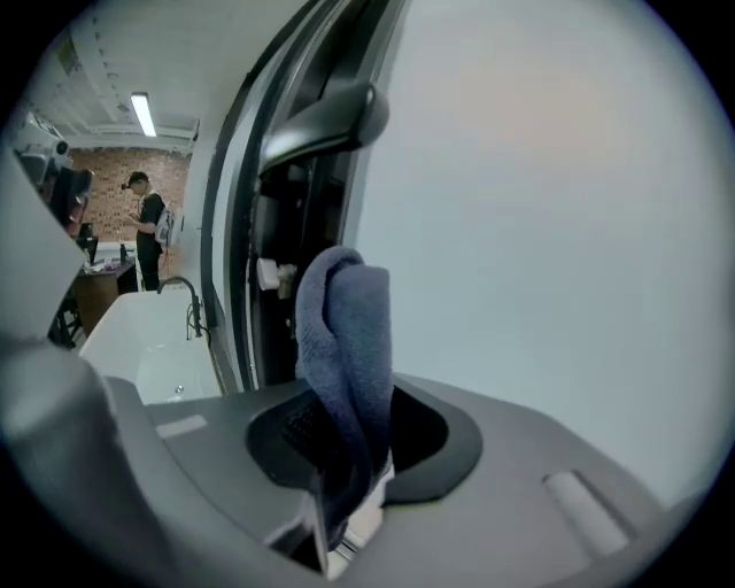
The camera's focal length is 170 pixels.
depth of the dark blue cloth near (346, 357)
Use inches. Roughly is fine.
Close to 3 inches.

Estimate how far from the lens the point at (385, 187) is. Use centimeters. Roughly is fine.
11 centimeters or so.

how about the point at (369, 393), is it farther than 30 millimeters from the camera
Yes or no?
yes

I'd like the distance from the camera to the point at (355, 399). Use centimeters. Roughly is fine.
8 centimeters.

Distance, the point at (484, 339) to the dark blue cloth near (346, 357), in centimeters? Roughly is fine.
About 8 centimeters, straight-line.

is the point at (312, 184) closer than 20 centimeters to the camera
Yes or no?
yes

